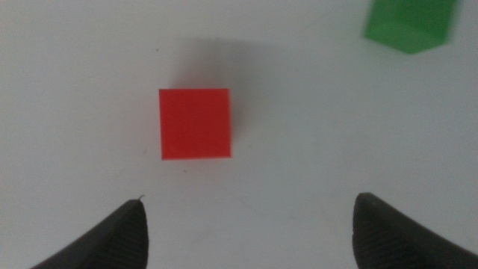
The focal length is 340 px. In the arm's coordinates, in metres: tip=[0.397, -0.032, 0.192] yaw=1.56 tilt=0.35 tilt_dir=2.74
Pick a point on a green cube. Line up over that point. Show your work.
Green cube: pixel (411, 22)
Going straight down, the gripper lands at: (218, 158)
Offset right in the picture ≈ 0.150 m
Offset up in the picture ≈ 0.102 m
Picture right, in the arm's axes = (cos(yaw), sin(yaw)) = (cos(1.56), sin(1.56)) = (0.011, 1.000)
Picture up, in the arm's axes = (-sin(yaw), cos(yaw)) = (-1.000, 0.011)
Move = offset right * picture right + offset up * picture up = 0.150 * (0.011, 1.000) + 0.102 * (-1.000, 0.011) = (-0.100, 0.151) m
Goal = tip + move = (0.397, -0.032) + (-0.100, 0.151) = (0.297, 0.119) m
Distance to move = sqrt((-0.100)^2 + 0.151^2) = 0.181 m
Lined up to begin with (within 0.02 m)? 0.181 >= 0.02, so no
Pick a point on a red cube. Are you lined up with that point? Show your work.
Red cube: pixel (195, 122)
Going straight down, the gripper lands at: (218, 158)
Offset right in the picture ≈ -0.018 m
Offset up in the picture ≈ 0.032 m
Picture right, in the arm's axes = (cos(yaw), sin(yaw)) = (cos(1.56), sin(1.56)) = (0.011, 1.000)
Picture up, in the arm's axes = (-sin(yaw), cos(yaw)) = (-1.000, 0.011)
Move = offset right * picture right + offset up * picture up = -0.018 * (0.011, 1.000) + 0.032 * (-1.000, 0.011) = (-0.032, -0.018) m
Goal = tip + move = (0.397, -0.032) + (-0.032, -0.018) = (0.365, -0.050) m
Distance to move = sqrt((-0.032)^2 + (-0.018)^2) = 0.037 m
Lined up (within 0.02 m)? 0.037 >= 0.02, so no
